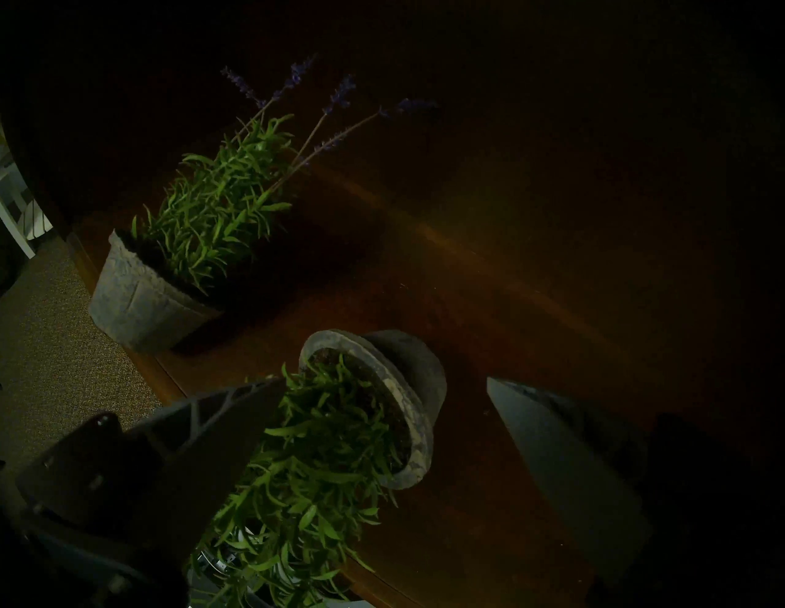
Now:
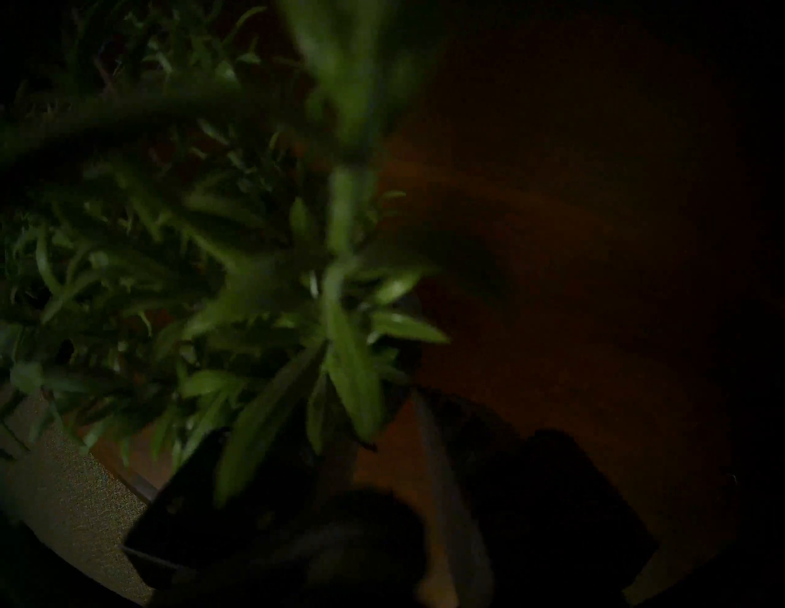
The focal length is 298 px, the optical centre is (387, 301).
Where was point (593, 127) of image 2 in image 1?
[654, 303]
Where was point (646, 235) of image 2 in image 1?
[664, 382]
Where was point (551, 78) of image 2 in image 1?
[640, 265]
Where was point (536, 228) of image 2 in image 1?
[591, 358]
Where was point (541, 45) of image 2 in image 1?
[643, 244]
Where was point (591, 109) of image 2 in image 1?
[658, 293]
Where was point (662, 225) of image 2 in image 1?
[677, 378]
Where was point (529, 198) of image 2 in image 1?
[591, 332]
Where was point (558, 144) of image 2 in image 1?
[626, 306]
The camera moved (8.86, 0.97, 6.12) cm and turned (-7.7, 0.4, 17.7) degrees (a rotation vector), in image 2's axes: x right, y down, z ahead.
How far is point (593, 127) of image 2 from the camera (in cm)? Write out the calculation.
In image 1: (654, 303)
Lens distortion: too large to triangulate
Depth ≈ 16.2 cm
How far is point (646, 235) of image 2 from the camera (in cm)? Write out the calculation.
In image 1: (664, 382)
Lens distortion: too large to triangulate
Depth ≈ 19.9 cm
